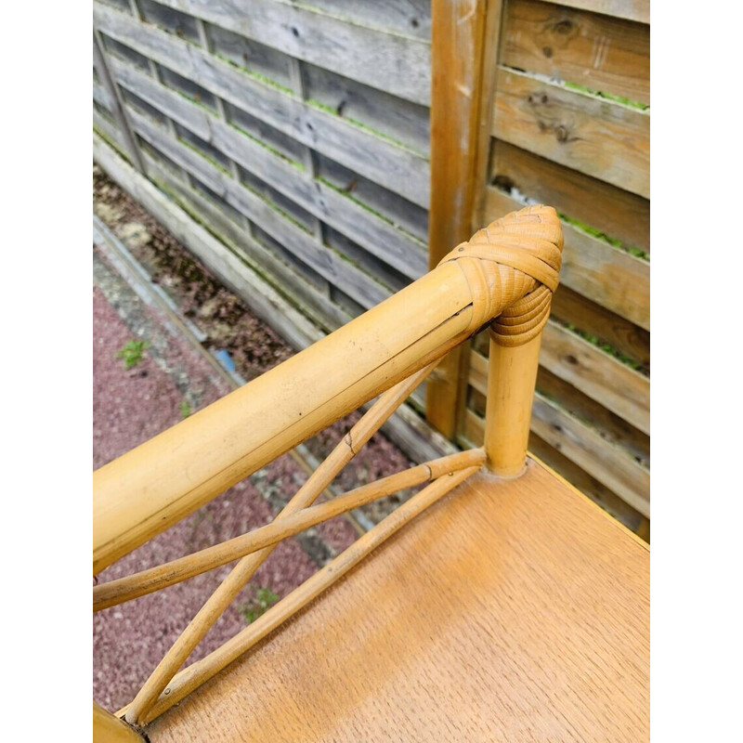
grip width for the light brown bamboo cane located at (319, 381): 3.3 centimeters
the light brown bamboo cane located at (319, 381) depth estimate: 36.2 centimeters
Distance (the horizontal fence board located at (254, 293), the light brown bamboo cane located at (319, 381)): 107.4 centimeters
